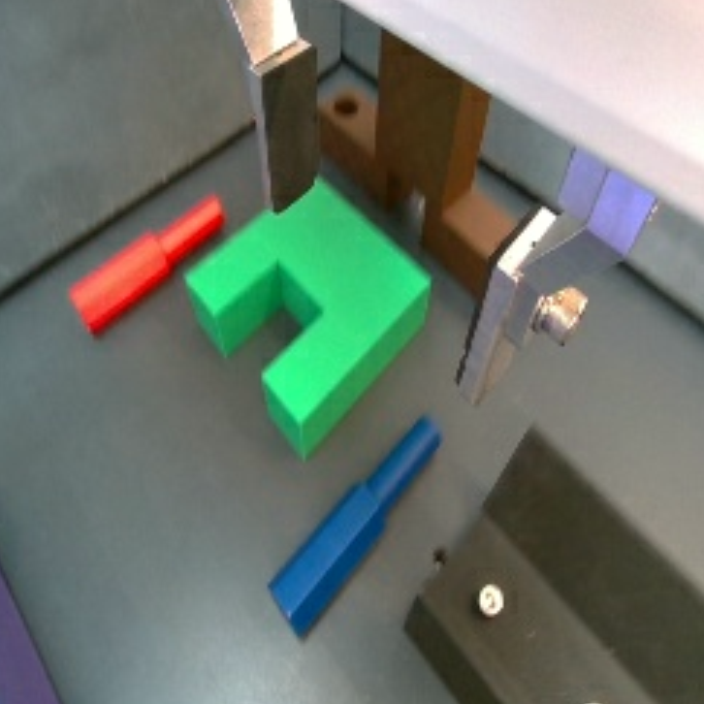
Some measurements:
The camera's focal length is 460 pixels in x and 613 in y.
For pixel x=30, y=298 and pixel x=365, y=53, whose distance to the camera is larger?
pixel x=365, y=53
Determine the distance from pixel x=158, y=27 to pixel x=286, y=577.
29.4 cm
Depth of pixel x=158, y=27 minus depth of pixel x=551, y=400?
5.6 cm
please estimate depth for pixel x=309, y=33
38.8 cm
What's the distance between pixel x=309, y=33 and pixel x=30, y=298?
26.6 cm
pixel x=286, y=577 vs pixel x=190, y=135, which is further away
pixel x=190, y=135
